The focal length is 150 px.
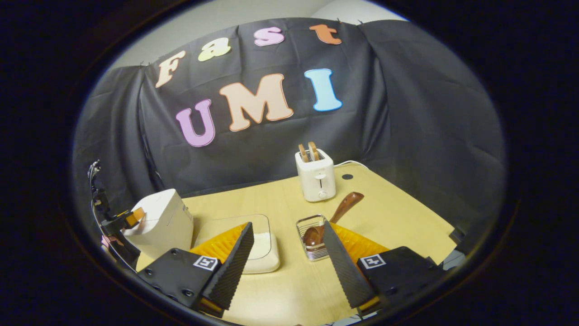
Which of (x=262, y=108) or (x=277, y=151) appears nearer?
(x=262, y=108)

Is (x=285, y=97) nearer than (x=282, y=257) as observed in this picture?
No

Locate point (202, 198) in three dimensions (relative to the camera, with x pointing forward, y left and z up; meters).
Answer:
(0.723, 0.504, -0.208)

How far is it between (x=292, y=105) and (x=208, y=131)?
0.511 metres

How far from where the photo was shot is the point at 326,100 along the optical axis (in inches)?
29.06

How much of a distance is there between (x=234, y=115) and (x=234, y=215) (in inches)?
23.26

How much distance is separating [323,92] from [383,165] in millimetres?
670

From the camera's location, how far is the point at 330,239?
11.7cm

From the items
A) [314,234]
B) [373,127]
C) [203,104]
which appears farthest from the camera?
[373,127]

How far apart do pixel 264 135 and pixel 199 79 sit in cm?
60.2

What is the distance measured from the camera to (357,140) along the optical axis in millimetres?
799

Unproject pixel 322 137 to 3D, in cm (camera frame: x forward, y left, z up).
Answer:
(79.5, -19.4, 18.9)

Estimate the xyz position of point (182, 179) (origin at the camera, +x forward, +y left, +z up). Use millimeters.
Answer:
(772, 700, -93)

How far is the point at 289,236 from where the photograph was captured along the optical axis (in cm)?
40.2

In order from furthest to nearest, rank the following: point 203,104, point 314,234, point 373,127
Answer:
point 373,127
point 203,104
point 314,234

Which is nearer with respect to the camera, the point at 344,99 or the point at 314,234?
the point at 314,234

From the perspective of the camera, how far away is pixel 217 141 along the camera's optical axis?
2.493 ft

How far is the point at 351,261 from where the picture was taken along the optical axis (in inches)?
2.74

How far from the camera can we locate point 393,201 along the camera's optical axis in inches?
16.60

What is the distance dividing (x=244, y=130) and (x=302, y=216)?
59.1 cm

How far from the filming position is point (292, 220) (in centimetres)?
47.0

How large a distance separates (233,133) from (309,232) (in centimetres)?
69.5

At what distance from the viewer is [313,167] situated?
49.6 centimetres
